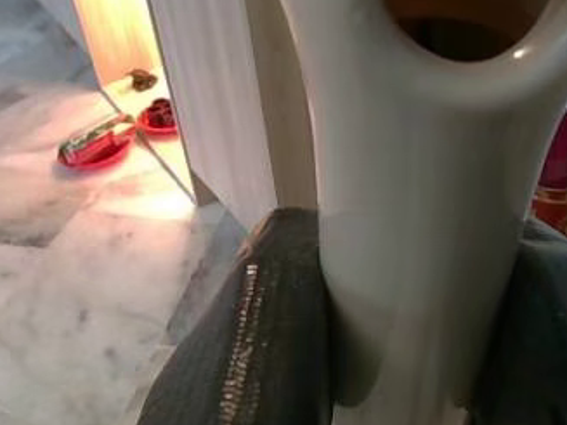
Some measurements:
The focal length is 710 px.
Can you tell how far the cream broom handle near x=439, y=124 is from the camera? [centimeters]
6 centimeters
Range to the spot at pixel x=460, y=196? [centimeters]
6 centimeters
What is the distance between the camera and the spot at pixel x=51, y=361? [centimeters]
115 centimeters
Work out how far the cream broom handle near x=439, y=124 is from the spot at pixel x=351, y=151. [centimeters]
1 centimeter
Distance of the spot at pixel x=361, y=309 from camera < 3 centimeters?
no
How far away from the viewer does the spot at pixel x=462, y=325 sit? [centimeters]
8 centimeters
